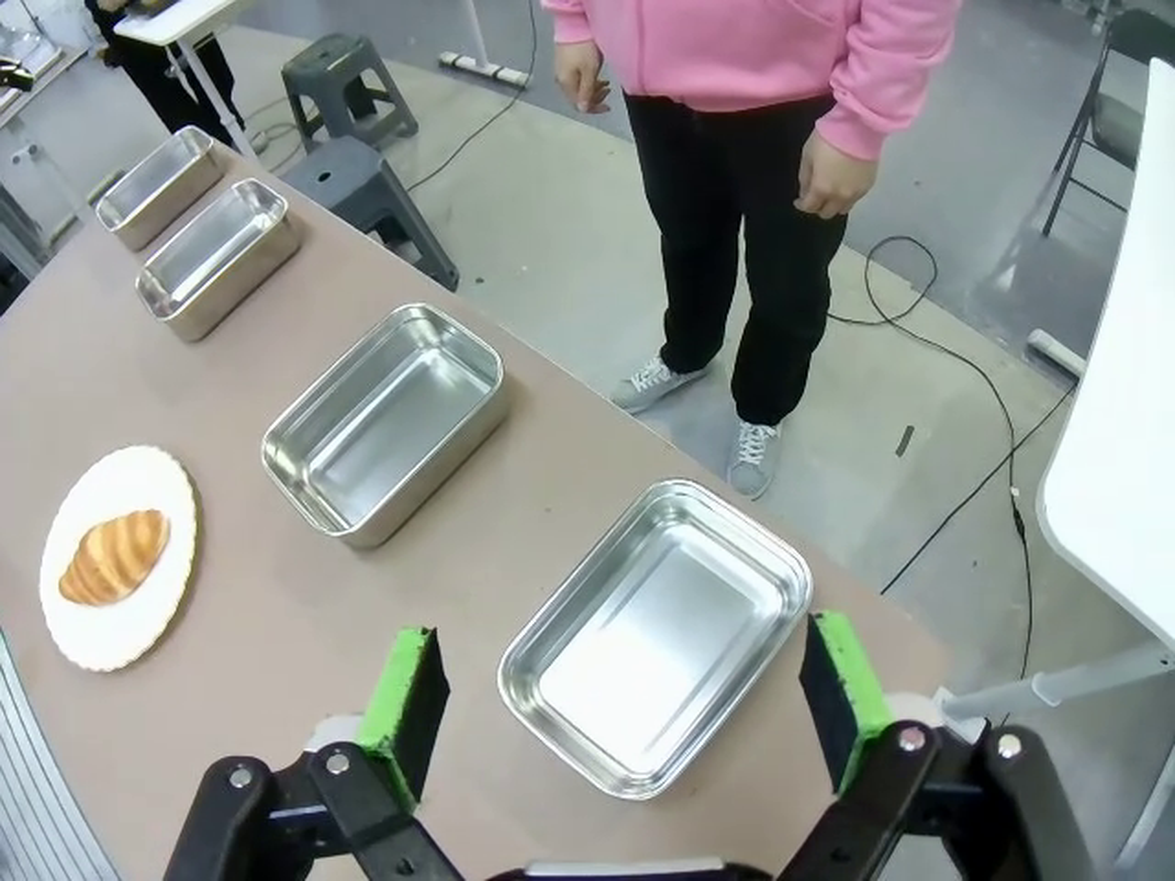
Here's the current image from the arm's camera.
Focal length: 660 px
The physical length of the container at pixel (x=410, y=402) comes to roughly 0.19 m.
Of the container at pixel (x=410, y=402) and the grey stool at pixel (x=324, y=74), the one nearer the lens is the container.
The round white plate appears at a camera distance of 0.54 m.
